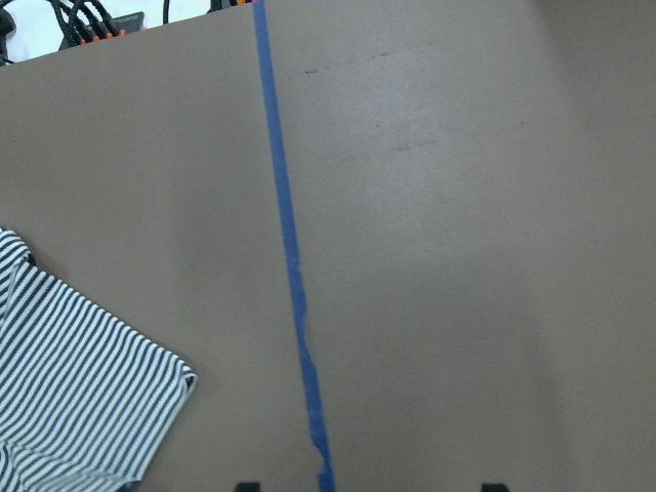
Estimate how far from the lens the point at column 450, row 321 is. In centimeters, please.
About 30.2 centimeters.
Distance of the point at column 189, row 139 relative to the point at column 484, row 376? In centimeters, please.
Close to 27.1 centimeters.
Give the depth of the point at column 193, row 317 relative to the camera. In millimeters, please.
Roughly 328 millimeters.
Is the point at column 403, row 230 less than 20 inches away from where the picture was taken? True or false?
true
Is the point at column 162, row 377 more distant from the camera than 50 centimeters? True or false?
false
